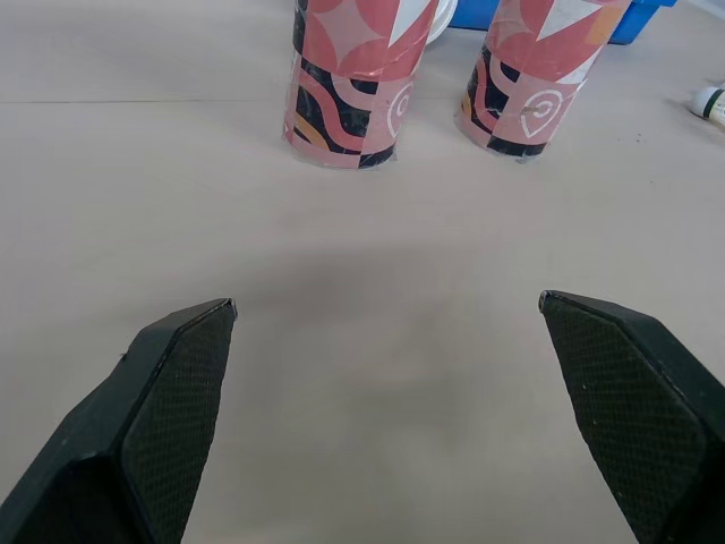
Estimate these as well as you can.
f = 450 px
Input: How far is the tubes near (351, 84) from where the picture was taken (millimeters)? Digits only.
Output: 207
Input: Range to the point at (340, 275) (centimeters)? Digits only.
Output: 18.7
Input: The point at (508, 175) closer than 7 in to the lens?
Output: No.
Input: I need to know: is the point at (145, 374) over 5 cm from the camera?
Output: Yes.
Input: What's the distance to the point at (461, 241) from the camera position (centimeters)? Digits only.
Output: 22.0
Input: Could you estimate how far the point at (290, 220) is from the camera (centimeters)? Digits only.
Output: 20.7
